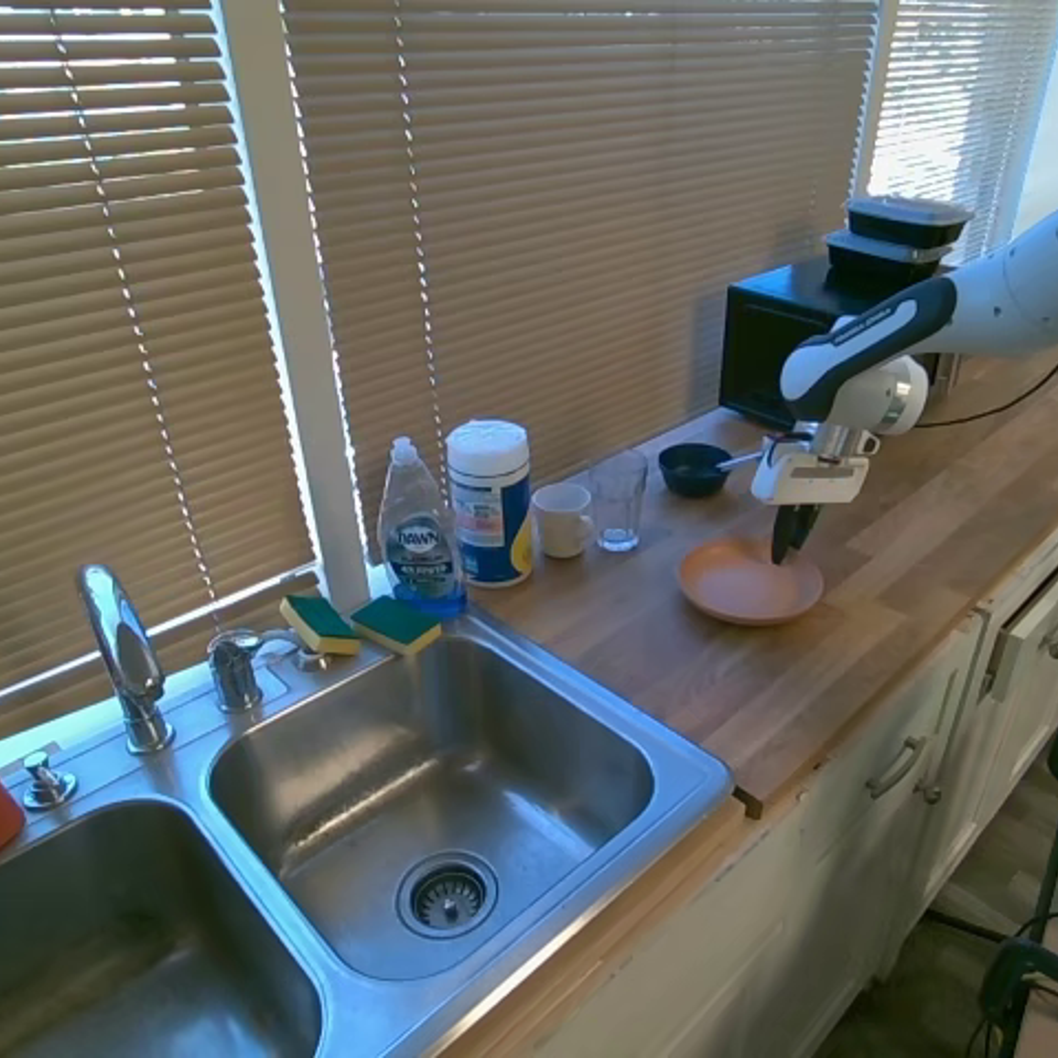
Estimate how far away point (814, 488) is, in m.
1.187
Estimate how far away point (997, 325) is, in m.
0.840
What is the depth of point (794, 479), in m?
1.154
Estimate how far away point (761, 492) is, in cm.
114.3
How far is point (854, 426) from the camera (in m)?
1.053
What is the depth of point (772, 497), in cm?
114.3
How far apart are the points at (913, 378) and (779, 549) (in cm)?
30.3
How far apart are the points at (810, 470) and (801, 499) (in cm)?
4.0
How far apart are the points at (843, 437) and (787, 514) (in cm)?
12.8
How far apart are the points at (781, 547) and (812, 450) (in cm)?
14.6
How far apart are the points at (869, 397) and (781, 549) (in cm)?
27.7
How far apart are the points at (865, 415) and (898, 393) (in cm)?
4.4
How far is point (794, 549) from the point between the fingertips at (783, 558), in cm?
2.0
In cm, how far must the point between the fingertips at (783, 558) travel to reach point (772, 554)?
2.1
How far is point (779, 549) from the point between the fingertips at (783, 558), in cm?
2.8
